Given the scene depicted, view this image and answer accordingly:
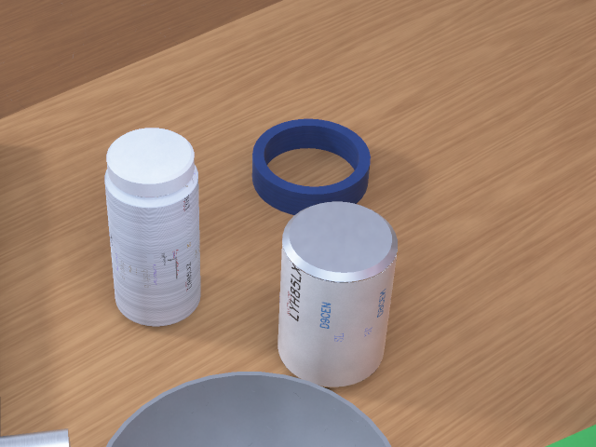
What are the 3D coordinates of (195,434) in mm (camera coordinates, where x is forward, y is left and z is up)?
(771, 65, -133)

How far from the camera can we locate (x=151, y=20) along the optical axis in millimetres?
2635

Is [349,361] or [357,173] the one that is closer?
[349,361]

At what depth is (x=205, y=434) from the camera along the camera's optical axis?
77.3 centimetres

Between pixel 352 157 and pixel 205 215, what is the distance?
0.13 meters

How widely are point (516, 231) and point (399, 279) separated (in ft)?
0.36

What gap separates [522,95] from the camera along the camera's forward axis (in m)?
1.08

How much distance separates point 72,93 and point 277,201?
0.751ft

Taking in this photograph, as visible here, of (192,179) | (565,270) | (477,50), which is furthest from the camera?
(477,50)

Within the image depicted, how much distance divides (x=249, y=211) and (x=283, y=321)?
0.538 feet

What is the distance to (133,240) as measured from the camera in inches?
31.55

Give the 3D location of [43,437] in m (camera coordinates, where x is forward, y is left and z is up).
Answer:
(0.757, 0.158, -0.132)

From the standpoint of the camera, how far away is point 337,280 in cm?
75.4

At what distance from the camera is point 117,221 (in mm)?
798

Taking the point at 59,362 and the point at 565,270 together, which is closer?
the point at 59,362

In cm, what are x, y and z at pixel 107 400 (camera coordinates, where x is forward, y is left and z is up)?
(81.3, 12.7, -11.8)

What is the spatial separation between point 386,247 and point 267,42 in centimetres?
40.6

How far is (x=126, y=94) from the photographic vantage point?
1059mm

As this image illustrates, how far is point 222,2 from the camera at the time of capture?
2700 mm

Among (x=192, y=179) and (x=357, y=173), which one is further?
(x=357, y=173)

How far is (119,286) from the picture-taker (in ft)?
2.77

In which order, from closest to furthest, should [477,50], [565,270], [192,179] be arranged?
1. [192,179]
2. [565,270]
3. [477,50]

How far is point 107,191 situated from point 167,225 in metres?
0.04
